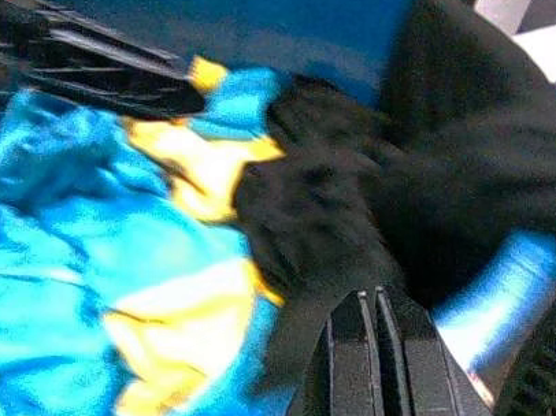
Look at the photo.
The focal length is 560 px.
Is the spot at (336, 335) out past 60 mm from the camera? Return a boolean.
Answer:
True
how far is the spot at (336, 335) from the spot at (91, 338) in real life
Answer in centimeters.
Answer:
16.8 cm
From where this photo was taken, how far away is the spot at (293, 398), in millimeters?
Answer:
81 mm
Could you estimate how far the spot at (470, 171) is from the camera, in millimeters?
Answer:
185 mm
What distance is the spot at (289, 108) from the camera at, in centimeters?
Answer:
35.0 cm
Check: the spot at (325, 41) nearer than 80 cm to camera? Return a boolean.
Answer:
True
